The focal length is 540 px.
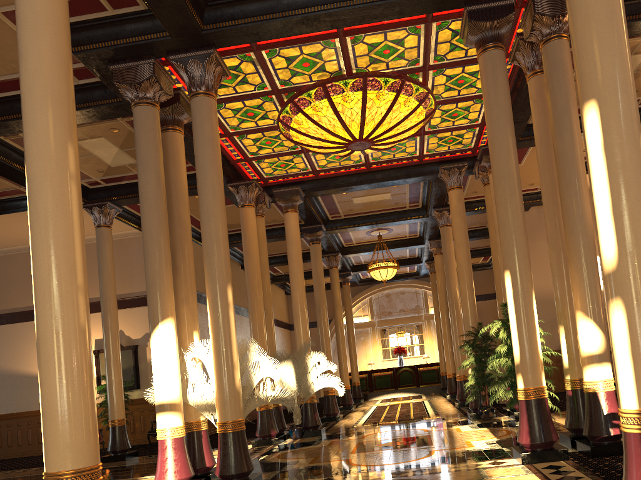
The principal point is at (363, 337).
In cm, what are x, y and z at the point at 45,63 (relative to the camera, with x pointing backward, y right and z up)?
(-389, -230, 196)

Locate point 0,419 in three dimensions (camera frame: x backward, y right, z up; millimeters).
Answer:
(-16211, -10780, -2472)

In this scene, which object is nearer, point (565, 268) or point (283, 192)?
point (565, 268)

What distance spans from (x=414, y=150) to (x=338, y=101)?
3545 millimetres

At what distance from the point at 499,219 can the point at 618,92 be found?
11.6 feet

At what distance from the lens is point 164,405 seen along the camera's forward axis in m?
7.18

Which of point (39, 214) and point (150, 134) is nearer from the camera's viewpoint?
point (39, 214)

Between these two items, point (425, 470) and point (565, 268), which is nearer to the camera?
point (425, 470)

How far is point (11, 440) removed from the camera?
1615cm

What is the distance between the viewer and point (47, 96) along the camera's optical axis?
12.7ft

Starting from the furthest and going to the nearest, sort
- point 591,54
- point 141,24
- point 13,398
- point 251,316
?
point 13,398 > point 251,316 > point 141,24 > point 591,54

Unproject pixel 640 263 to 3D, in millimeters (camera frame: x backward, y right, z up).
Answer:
(-3439, 1746, 464)

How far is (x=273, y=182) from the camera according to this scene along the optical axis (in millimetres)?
13195

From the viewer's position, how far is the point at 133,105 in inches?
295

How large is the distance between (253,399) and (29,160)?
177 inches

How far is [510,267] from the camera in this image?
6930 millimetres

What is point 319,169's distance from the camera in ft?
41.7

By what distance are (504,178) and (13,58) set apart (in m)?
6.91

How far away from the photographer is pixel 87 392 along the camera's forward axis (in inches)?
151

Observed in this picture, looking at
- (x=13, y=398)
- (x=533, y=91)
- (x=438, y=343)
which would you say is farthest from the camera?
(x=438, y=343)

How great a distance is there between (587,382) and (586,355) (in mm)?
347

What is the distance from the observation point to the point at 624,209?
11.4 ft

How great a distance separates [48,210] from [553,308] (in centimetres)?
1588
